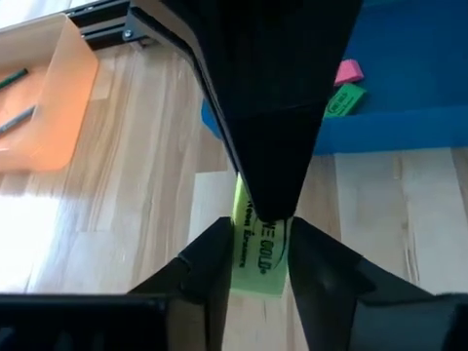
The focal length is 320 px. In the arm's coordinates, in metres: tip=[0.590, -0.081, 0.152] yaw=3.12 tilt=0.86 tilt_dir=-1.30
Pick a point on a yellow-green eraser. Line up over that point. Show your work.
Yellow-green eraser: at (256, 255)
Spot straight below the gripper: (264, 233)
Offset right in the picture ≈ -0.002 m
Offset up in the picture ≈ -0.009 m
Picture right, in the arm's axes = (cos(yaw), sin(yaw)) = (cos(3.12), sin(3.12)) = (-1.000, 0.022)
Picture up, in the arm's axes = (-sin(yaw), cos(yaw)) = (-0.022, -1.000)
Move = offset right · picture right + offset up · picture up = -0.002 · (-1.000, 0.022) + (-0.009) · (-0.022, -1.000) = (0.002, 0.009) m
Target = tip + move = (0.590, -0.081) + (0.002, 0.009) = (0.592, -0.072) m
Distance to move = √(0.002² + 0.009²) = 0.009 m
Lined up to begin with (within 0.02 m)? 0.009 < 0.02, so yes
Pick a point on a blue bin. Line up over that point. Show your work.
Blue bin: at (467, 116)
Spot straight below the gripper: (264, 233)
Offset right in the picture ≈ 0.113 m
Offset up in the picture ≈ 0.092 m
Picture right, in the arm's axes = (cos(yaw), sin(yaw)) = (cos(3.12), sin(3.12)) = (-1.000, 0.022)
Picture up, in the arm's axes = (-sin(yaw), cos(yaw)) = (-0.022, -1.000)
Move = offset right · picture right + offset up · picture up = 0.113 · (-1.000, 0.022) + 0.092 · (-0.022, -1.000) = (-0.115, -0.090) m
Target = tip + move = (0.590, -0.081) + (-0.115, -0.090) = (0.475, -0.171) m
Distance to move = √((-0.115)² + (-0.090)²) = 0.146 m
Lined up to begin with (within 0.02 m)? 0.146 ≥ 0.02, so no
